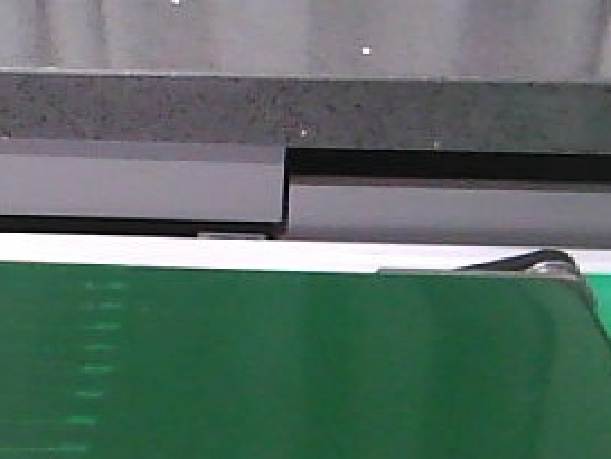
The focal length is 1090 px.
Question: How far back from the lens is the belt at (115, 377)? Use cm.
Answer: 34.9 cm

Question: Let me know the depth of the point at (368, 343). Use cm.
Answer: 37.4 cm

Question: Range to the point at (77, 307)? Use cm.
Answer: 39.0 cm

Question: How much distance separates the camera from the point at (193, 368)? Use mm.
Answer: 355 mm

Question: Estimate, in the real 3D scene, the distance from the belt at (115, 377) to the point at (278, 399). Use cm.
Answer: 5.4 cm

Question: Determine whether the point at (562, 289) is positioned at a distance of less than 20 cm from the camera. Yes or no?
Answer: No

